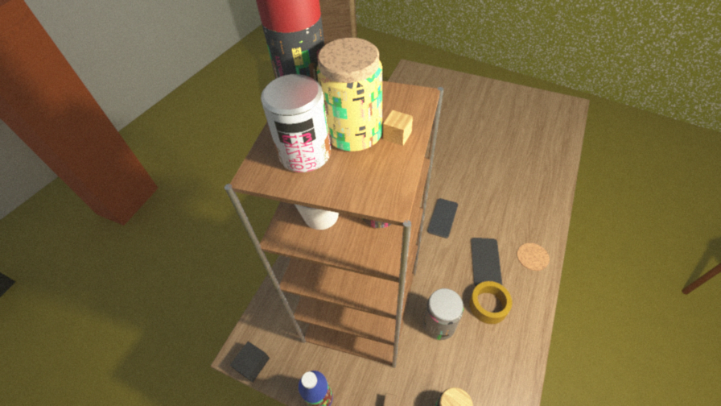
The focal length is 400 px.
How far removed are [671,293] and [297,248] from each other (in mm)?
1992

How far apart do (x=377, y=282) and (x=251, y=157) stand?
1.222 feet

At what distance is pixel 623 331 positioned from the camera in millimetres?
1778

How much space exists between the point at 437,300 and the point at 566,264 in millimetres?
1301

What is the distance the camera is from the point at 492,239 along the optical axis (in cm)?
122.3

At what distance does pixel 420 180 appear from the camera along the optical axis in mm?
744

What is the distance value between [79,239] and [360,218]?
2.144m

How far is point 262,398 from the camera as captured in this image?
5.507 ft

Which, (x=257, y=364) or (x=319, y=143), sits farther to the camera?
(x=257, y=364)

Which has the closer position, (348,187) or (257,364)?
(348,187)

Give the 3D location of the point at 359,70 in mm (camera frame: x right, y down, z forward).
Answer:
(-1, -154, 467)

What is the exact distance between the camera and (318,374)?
88.0 cm

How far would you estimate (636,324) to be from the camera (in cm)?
179.4

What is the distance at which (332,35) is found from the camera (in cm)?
225.2

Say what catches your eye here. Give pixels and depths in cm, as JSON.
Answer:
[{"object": "cube", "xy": [397, 127], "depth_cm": 55.2}, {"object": "phone", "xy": [485, 260], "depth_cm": 118.3}, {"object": "jar", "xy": [352, 92], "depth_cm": 48.3}]

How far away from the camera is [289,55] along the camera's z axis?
51.2 centimetres

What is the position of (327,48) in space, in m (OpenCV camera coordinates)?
(-0.041, -0.190, 0.496)

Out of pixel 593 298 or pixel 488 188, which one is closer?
pixel 488 188
